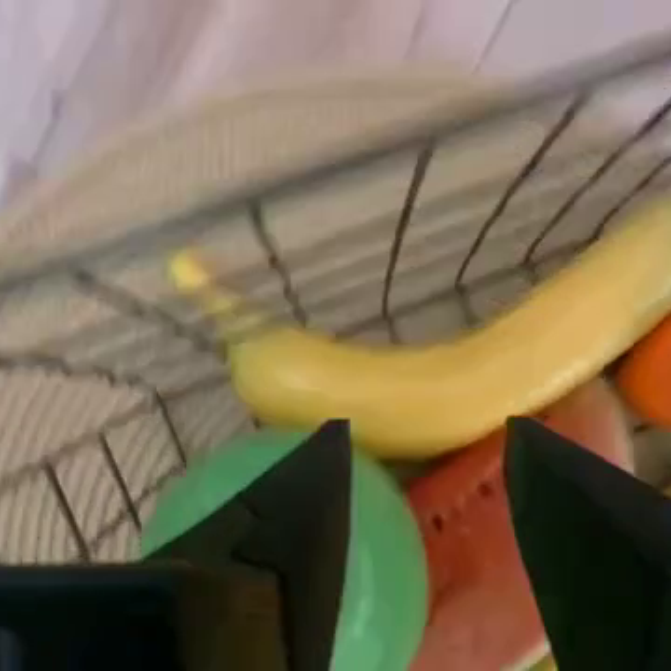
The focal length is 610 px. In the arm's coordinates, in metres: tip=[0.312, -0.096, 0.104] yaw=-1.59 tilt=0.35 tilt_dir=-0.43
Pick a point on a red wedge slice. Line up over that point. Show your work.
Red wedge slice: at (468, 541)
Spot straight below the gripper: (369, 397)
Offset right in the image ≈ 0.030 m
Offset up in the image ≈ -0.044 m
Image right, in the arm's axes = (cos(yaw), sin(yaw)) = (cos(-1.59), sin(-1.59)) = (-0.019, -1.000)
Image up, in the arm's axes = (-sin(yaw), cos(yaw)) = (1.000, -0.019)
Move = offset right × image right + offset up × image up = 0.030 × (-0.019, -1.000) + (-0.044) × (1.000, -0.019) = (-0.045, -0.029) m
New position = tip + move = (0.312, -0.096) + (-0.045, -0.029) = (0.267, -0.125) m
Distance to move = √((-0.045)² + (-0.029)²) = 0.054 m
Lined up before the move (within 0.02 m)? 0.054 ≥ 0.02, so no
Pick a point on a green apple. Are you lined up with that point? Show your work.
Green apple: at (375, 558)
Spot straight below the gripper: (369, 397)
Offset right in the image ≈ -0.002 m
Offset up in the image ≈ -0.037 m
Image right, in the arm's axes = (cos(yaw), sin(yaw)) = (cos(-1.59), sin(-1.59)) = (-0.019, -1.000)
Image up, in the arm's axes = (-sin(yaw), cos(yaw)) = (1.000, -0.019)
Move = offset right × image right + offset up × image up = -0.002 × (-0.019, -1.000) + (-0.037) × (1.000, -0.019) = (-0.037, 0.003) m
New position = tip + move = (0.312, -0.096) + (-0.037, 0.003) = (0.275, -0.093) m
Distance to move = √((-0.037)² + 0.003²) = 0.037 m
Lined up (within 0.02 m)? 0.037 ≥ 0.02, so no
